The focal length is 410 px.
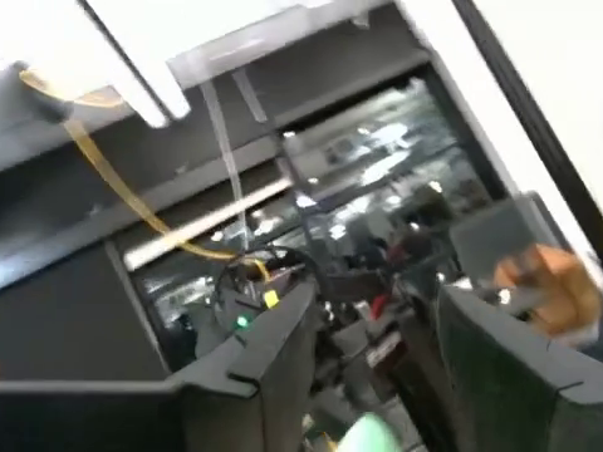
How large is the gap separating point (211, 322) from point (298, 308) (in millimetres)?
357

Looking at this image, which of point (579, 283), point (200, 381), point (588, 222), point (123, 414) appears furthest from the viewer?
point (579, 283)

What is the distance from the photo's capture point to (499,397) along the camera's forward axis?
0.222ft

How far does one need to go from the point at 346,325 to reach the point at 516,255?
1.744 meters

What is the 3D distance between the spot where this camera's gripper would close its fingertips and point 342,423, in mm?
298

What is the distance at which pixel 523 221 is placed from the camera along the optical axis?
1.886 metres

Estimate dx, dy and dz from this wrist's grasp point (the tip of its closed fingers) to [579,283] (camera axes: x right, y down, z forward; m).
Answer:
(1.154, 0.221, 1.515)

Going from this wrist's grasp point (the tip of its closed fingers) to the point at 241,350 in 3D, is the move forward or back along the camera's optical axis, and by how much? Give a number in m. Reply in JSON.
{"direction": "back", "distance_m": 0.039}

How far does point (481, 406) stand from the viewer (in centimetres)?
7.5

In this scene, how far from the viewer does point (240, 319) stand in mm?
420

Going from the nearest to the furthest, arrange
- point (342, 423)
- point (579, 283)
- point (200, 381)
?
1. point (200, 381)
2. point (342, 423)
3. point (579, 283)

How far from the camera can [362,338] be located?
1.331 feet

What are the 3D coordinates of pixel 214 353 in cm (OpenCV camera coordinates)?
(-1.4, 2.1, 6.7)

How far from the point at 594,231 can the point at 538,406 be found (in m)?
0.826

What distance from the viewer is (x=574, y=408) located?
0.160ft

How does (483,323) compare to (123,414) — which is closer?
(123,414)

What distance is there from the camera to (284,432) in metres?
0.072

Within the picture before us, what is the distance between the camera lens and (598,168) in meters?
2.916

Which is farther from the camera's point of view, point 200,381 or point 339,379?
point 339,379

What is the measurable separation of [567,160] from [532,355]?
81.1 cm

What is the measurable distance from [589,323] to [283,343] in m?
1.915

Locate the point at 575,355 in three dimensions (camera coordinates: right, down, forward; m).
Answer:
(0.045, 0.021, 0.063)

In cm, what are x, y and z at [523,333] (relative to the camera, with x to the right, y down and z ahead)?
(4.1, 2.0, 7.1)

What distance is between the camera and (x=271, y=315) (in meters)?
0.084

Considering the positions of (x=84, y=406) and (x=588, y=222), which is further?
(x=588, y=222)

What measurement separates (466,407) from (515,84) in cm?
79.9

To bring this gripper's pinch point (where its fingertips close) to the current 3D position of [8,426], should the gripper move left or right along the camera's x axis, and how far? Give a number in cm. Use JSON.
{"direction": "left", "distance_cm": 4.4}
